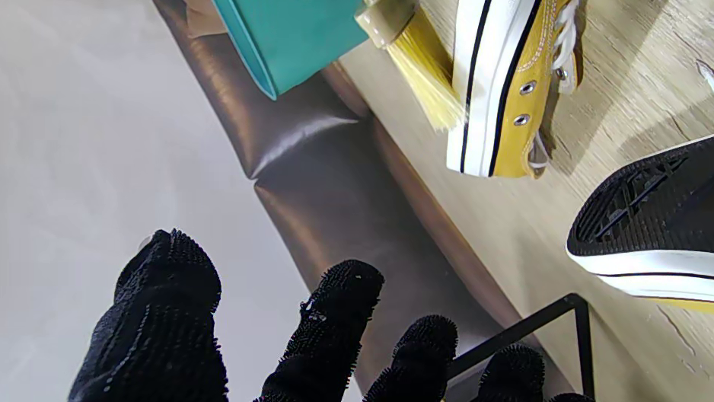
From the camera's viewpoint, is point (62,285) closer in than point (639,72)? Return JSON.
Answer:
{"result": false}
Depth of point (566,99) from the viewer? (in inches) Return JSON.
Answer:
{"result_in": 10.8}
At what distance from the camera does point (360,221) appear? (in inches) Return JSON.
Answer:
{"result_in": 24.4}
